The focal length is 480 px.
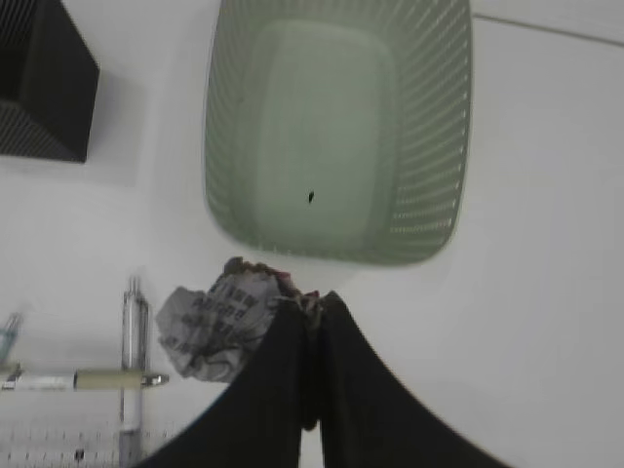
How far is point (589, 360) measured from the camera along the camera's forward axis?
1.229 ft

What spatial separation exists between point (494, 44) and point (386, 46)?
9.9cm

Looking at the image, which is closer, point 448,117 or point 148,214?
point 448,117

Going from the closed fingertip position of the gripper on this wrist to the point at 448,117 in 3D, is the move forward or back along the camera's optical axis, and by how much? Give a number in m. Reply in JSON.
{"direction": "forward", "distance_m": 0.192}

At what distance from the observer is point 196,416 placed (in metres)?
0.32

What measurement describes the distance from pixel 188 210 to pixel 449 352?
219 mm

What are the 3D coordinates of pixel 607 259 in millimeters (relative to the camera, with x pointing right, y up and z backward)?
(239, -36, -392)

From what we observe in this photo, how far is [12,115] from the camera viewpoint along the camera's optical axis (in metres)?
0.25

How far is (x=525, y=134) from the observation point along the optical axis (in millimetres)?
400

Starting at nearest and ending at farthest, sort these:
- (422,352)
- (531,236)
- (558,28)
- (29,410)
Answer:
(29,410), (422,352), (531,236), (558,28)

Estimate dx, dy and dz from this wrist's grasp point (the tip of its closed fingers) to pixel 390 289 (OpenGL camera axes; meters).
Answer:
(0.058, -0.030, -0.237)

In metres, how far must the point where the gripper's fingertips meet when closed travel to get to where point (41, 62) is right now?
0.21

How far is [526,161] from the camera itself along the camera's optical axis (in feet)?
1.30

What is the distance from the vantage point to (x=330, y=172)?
0.36 m

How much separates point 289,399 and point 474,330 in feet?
1.04

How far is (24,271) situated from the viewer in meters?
0.32

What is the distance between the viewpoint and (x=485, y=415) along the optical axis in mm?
354

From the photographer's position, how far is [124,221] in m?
0.34

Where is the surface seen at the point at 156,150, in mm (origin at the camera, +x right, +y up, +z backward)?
(-114, 47, -348)

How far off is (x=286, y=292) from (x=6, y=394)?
0.28 metres

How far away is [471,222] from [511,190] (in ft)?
0.15

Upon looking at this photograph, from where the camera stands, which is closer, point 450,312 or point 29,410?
point 29,410

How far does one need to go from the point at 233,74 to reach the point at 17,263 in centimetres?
19.1

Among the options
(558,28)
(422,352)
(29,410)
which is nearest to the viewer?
(29,410)

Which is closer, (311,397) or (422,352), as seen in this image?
(311,397)

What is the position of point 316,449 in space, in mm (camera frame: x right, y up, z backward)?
(2, -161, -330)

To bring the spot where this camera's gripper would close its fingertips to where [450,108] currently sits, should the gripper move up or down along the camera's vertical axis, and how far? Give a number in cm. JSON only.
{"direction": "up", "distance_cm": 9.5}
